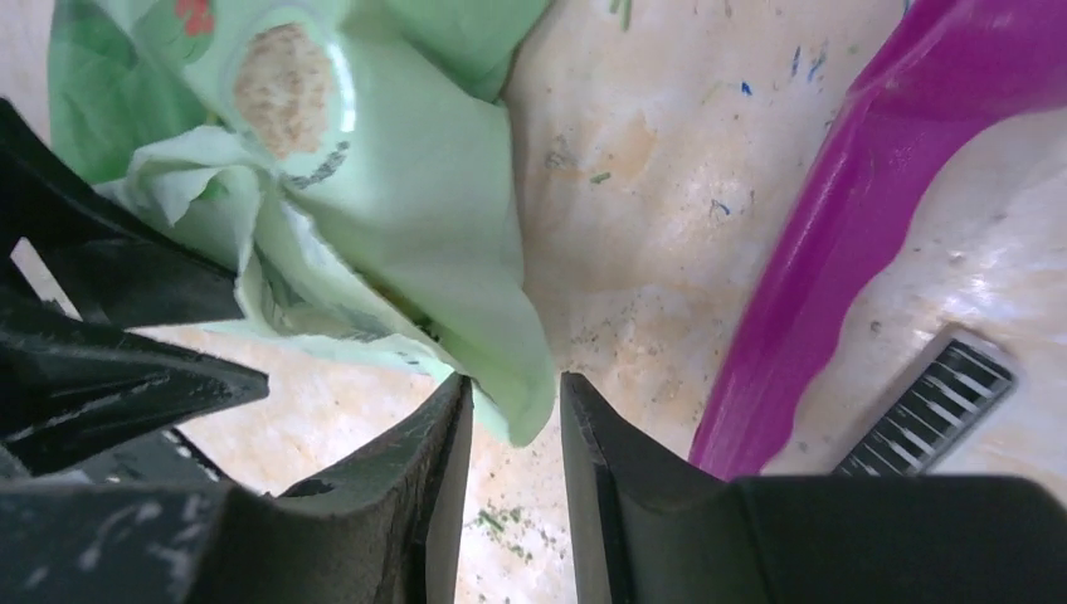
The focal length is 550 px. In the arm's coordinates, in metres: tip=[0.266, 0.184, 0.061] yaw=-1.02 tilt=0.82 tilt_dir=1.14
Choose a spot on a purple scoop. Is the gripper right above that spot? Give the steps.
Purple scoop: pixel (965, 69)
Where the gripper would land: (598, 335)
Error right in the picture ≈ 0.089 m
Error up in the picture ≈ 0.073 m
Picture right, in the arm's axes = (cos(yaw), sin(yaw)) = (cos(-1.02), sin(-1.02)) = (0.523, -0.852)
Picture up, in the arm's axes = (-sin(yaw), cos(yaw)) = (0.852, 0.523)
Move = error right × picture right + error up × picture up = 0.089 × (0.523, -0.852) + 0.073 × (0.852, 0.523) = (0.109, -0.038) m
New position = tip + move = (0.266, 0.184) + (0.109, -0.038) = (0.375, 0.146) m
Distance to move = √(0.109² + (-0.038)²) = 0.115 m
Lined up (within 0.02 m)? 0.115 ≥ 0.02, so no
